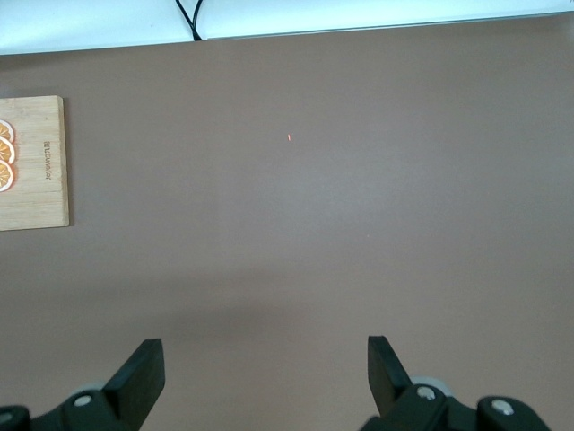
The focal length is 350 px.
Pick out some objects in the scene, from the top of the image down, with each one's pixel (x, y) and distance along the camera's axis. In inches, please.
- orange slice: [6, 131], 24.3 in
- orange slice: [7, 154], 24.2 in
- orange slice: [6, 173], 24.2 in
- wooden cutting board: [33, 180], 24.3 in

